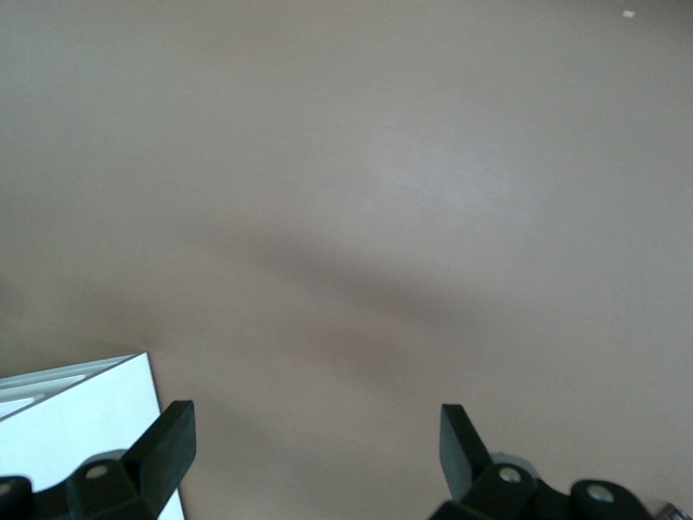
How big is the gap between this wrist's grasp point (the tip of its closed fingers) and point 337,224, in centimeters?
34.0

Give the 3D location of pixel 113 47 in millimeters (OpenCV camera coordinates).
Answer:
(-287, -261, 504)

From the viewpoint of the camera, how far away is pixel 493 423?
48.7 centimetres

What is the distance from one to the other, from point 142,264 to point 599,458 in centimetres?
59.4

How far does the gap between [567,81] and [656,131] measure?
0.104 meters

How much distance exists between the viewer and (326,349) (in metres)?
0.507

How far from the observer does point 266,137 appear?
0.489m

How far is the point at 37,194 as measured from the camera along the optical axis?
540 millimetres

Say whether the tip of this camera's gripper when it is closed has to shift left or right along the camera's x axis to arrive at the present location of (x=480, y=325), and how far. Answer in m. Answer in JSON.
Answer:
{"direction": "right", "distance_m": 0.160}

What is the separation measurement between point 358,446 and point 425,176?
33.5cm

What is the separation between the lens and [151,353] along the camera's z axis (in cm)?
54.2

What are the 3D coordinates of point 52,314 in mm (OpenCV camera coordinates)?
(-398, 71, 557)

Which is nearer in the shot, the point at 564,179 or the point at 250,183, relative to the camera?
the point at 564,179

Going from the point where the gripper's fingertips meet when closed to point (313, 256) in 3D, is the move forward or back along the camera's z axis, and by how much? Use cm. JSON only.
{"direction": "forward", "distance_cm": 33.3}

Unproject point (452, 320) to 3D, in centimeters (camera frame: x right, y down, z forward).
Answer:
(11.8, 6.7, 48.1)

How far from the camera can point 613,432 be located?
0.468 meters

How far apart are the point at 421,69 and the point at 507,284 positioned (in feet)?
0.836

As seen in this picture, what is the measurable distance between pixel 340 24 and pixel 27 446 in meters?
0.513

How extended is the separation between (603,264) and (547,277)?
2.35 inches

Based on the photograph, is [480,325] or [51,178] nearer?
[480,325]

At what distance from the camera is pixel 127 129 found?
1.682 feet

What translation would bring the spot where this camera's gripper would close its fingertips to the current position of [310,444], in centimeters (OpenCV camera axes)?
(-3.8, 17.0, 36.0)

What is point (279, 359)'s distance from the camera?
517mm

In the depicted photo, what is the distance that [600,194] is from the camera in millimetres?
443

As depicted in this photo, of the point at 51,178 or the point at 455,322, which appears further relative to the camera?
the point at 51,178
